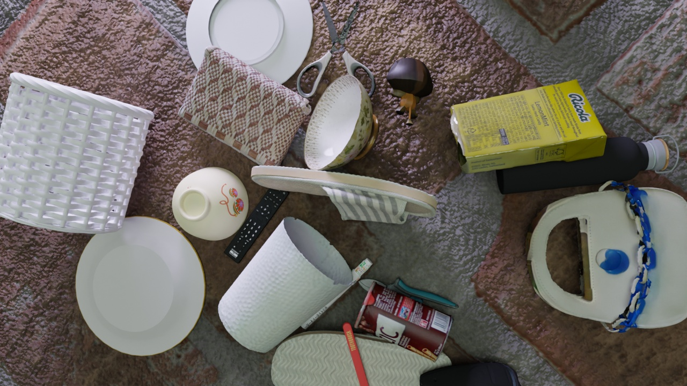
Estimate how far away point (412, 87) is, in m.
0.678
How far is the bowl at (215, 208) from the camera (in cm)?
75.2
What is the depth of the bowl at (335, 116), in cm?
70.7
